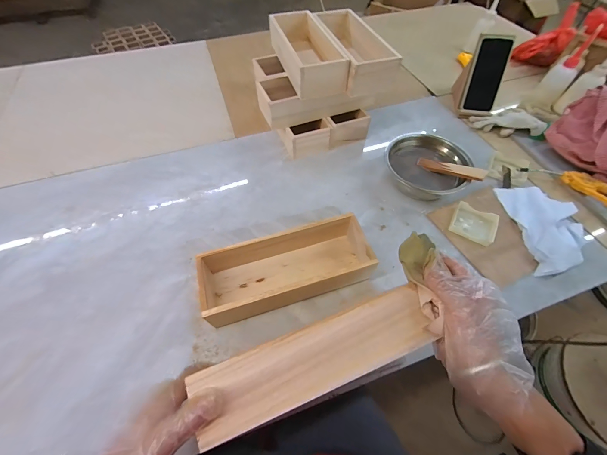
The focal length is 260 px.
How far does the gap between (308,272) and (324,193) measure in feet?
0.64

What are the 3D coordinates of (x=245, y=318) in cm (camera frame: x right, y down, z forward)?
(-9.2, 14.4, 40.9)

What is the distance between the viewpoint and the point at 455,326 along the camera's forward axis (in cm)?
24.8

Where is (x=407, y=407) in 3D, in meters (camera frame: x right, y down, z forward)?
(0.417, 0.725, 1.036)

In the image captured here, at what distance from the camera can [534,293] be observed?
17.61 inches

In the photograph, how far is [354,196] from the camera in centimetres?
55.9

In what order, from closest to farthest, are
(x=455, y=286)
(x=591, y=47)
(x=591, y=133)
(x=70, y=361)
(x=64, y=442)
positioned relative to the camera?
(x=455, y=286)
(x=64, y=442)
(x=70, y=361)
(x=591, y=133)
(x=591, y=47)

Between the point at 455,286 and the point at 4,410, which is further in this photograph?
the point at 4,410

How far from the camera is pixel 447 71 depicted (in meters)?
1.08

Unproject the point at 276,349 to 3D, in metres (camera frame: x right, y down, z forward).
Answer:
(-0.029, 0.128, 0.269)

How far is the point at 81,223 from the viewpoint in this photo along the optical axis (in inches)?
20.38

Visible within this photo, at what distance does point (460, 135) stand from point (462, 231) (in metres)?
0.31

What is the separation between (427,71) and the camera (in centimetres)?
113.6

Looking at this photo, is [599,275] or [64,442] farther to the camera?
[599,275]

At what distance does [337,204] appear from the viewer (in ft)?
1.81

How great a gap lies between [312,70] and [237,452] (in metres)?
0.68

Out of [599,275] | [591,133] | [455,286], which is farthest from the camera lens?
[591,133]

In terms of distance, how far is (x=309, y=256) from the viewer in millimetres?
466

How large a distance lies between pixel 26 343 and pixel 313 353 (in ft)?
1.54

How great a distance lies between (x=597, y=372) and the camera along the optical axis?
2.471ft

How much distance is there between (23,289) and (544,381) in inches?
55.12

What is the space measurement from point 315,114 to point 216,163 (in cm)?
25.7
